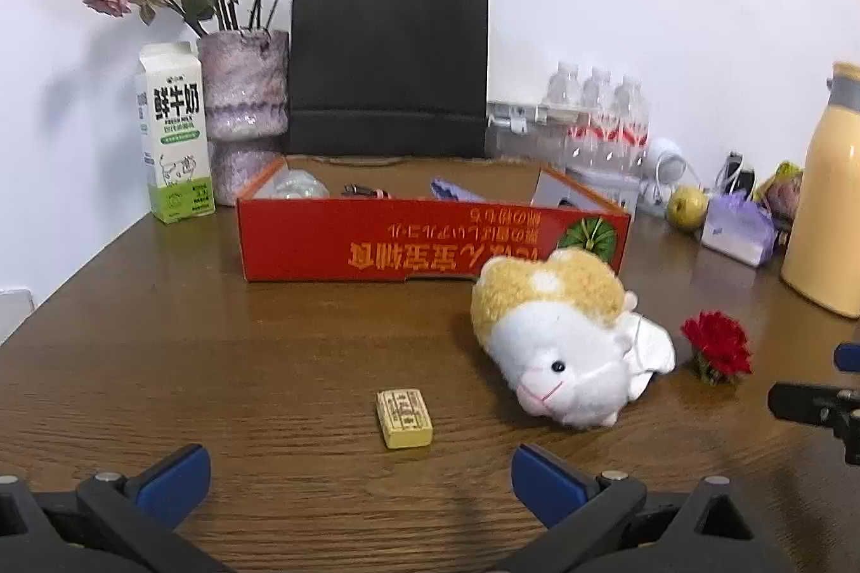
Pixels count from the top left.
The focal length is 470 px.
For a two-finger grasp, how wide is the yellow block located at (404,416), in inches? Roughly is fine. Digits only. 1
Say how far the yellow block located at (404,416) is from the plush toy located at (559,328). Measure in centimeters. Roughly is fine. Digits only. 9
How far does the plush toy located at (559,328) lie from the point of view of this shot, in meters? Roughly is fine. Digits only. 0.22
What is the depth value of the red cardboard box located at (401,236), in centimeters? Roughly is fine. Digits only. 36
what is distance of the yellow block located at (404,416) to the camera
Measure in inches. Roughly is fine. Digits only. 9
